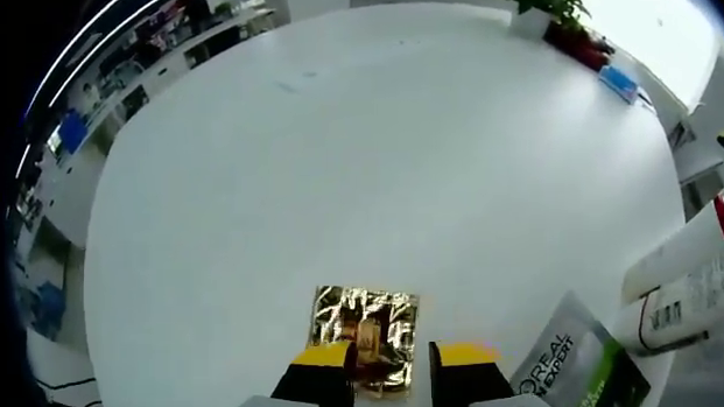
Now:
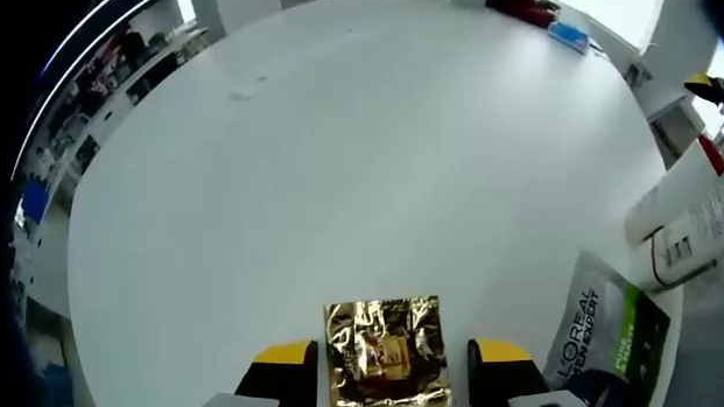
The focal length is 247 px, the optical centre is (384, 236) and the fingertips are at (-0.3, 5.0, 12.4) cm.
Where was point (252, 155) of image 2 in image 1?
[289, 143]
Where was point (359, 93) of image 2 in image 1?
[399, 106]
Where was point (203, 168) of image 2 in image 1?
[243, 145]
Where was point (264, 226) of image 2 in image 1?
[284, 208]
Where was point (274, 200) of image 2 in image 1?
[299, 187]
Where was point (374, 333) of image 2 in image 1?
[354, 317]
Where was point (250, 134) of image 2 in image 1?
[291, 123]
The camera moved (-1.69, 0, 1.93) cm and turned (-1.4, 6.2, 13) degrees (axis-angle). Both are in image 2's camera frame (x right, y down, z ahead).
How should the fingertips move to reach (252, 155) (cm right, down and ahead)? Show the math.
Match in image 1: (289, 143)
Lens distortion: too large to triangulate
Depth ~ 18.2 cm
Right of the camera ~ -11.3 cm
Down from the camera ~ -6.9 cm
From the fingertips = (right, down, depth) - fingertips = (-11.3, -6.9, 18.2) - (-0.3, 5.0, 12.4) = (-11.0, -11.9, 5.8) cm
Would closing now pinch that exact spot? no
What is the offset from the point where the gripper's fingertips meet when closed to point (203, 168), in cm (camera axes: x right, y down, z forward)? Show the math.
Match in image 1: (243, 145)
Lens distortion: too large to triangulate
Depth ~ 18.1 cm
Right of the camera ~ -17.1 cm
Down from the camera ~ -6.5 cm
From the fingertips = (right, down, depth) - fingertips = (-17.1, -6.5, 18.1) - (-0.3, 5.0, 12.4) = (-16.8, -11.5, 5.7) cm
Would closing now pinch that exact spot? no
